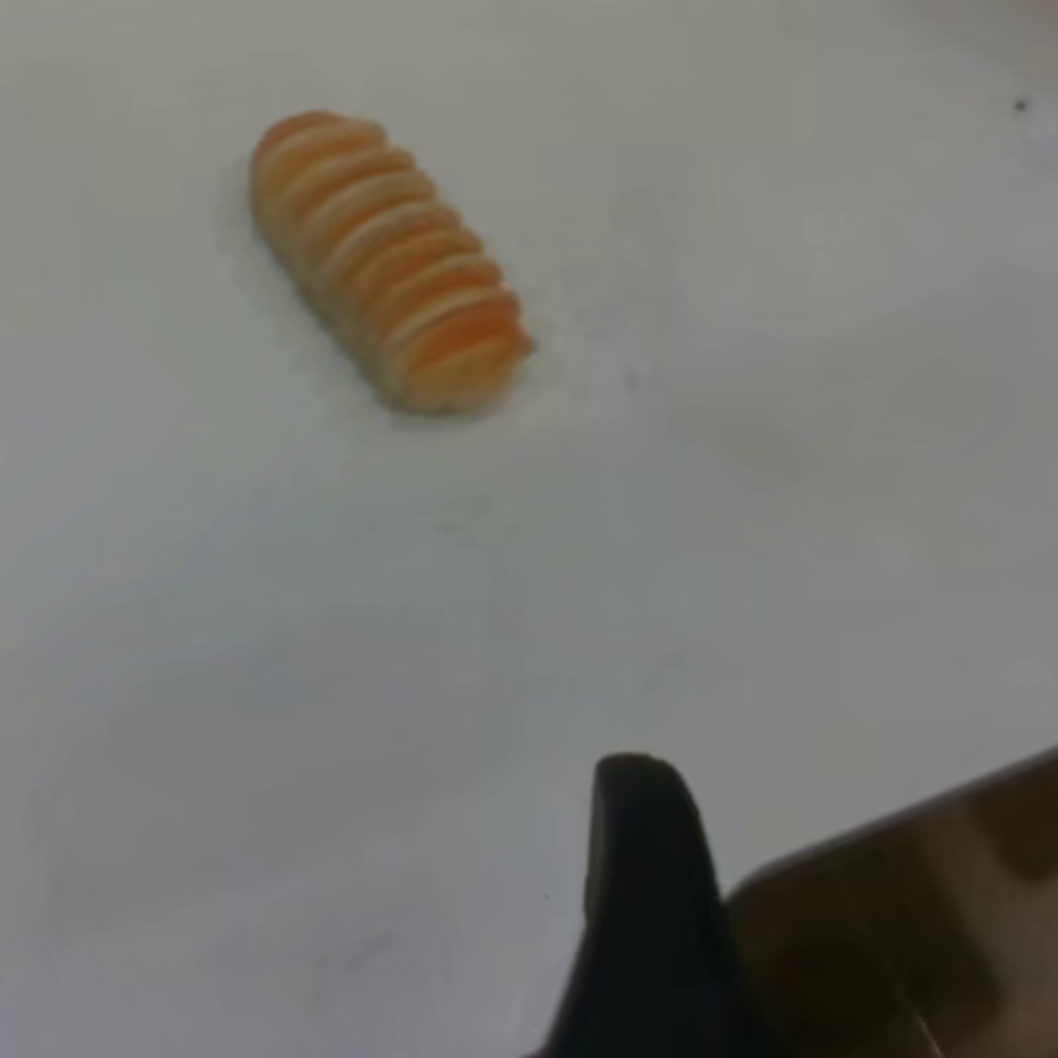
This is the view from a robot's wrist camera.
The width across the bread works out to 2.5 inches.
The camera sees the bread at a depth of 19.2 inches.
